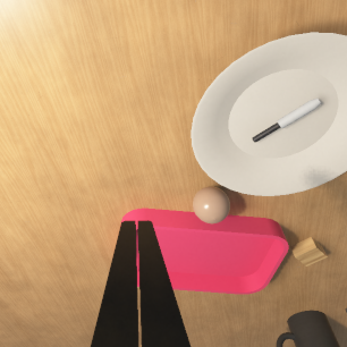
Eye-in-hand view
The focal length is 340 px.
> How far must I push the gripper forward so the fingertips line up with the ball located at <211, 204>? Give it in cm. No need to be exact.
The ball located at <211, 204> is 16 cm ahead.
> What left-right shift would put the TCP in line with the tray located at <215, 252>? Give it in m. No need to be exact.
For the tray located at <215, 252>: 0.12 m right.
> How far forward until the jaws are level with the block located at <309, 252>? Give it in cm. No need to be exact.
Estimated 17 cm.
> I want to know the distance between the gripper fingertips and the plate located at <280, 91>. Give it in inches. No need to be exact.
My estimate: 10 in.
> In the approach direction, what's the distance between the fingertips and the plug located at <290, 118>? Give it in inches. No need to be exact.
Roughly 7 in ahead of the tips.
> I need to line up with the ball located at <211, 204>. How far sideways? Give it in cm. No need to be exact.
9 cm right.
